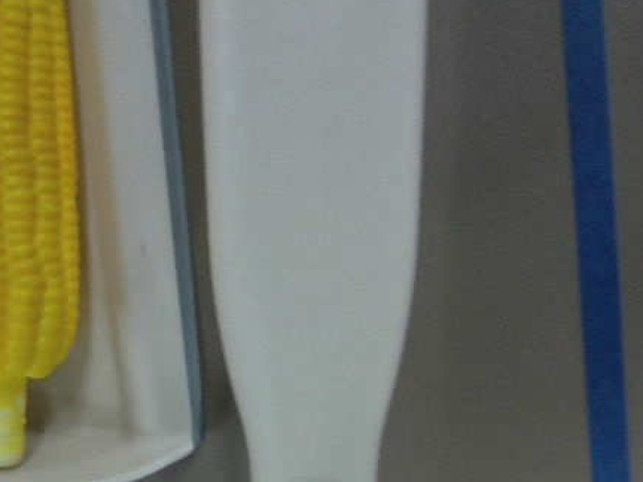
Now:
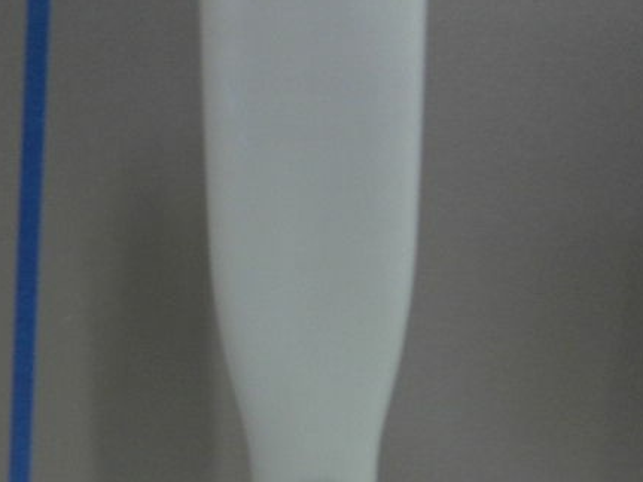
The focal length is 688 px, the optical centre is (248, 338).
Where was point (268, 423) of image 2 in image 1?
moved
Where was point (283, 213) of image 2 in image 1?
moved
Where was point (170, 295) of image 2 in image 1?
out of view
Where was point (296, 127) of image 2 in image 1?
moved
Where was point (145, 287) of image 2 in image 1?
out of view
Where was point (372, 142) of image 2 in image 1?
moved
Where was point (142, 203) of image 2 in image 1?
out of view
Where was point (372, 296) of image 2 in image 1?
moved
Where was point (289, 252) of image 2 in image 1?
moved
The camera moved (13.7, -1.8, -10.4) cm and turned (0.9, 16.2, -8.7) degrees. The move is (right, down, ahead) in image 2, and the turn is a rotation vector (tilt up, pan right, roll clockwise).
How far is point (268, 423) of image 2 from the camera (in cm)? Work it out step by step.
Match in image 1: it moved, so can't triangulate
Estimated depth ≈ 12.7 cm
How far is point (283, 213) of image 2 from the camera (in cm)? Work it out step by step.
Match in image 1: it moved, so can't triangulate
Estimated depth ≈ 12.4 cm
